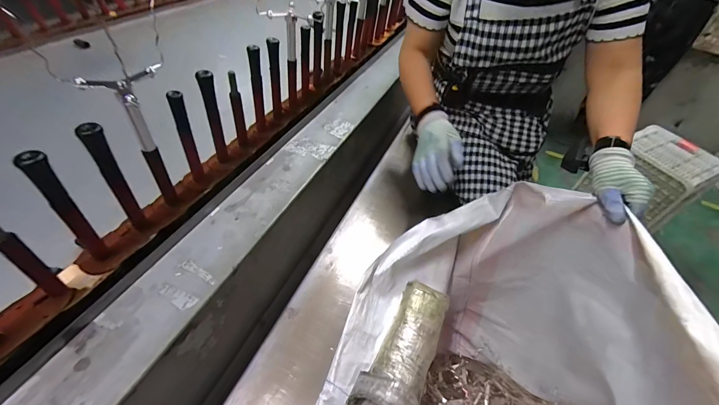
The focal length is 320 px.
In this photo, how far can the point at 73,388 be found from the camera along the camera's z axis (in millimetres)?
300

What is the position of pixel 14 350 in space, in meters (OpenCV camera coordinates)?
(-0.320, 0.137, 0.294)

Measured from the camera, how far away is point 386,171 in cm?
82.2

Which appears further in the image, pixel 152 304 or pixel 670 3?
pixel 670 3

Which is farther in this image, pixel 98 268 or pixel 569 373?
pixel 569 373

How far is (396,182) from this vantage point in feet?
2.632

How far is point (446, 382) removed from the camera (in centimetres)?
92.3

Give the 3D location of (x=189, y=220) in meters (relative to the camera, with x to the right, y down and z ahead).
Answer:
(-0.232, 0.025, 0.433)

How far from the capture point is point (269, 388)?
46.7 cm

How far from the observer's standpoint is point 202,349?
391mm

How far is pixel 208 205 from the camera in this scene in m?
0.456

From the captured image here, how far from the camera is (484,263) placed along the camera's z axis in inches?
26.26

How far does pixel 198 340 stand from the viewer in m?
0.376

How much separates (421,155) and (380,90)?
0.755 ft

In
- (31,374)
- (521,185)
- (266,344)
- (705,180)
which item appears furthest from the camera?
(705,180)

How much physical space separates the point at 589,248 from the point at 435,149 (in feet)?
1.049

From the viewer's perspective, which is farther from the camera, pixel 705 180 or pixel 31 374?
pixel 705 180

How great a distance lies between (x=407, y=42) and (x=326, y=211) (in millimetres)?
440

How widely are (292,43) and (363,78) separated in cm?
28.0

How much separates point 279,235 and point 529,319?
1.998 feet

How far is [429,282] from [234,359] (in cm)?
36.5

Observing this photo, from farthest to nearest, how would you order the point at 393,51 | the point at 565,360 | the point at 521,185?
1. the point at 393,51
2. the point at 565,360
3. the point at 521,185

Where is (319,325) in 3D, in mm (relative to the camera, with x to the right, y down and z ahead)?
(-68, 211, 542)
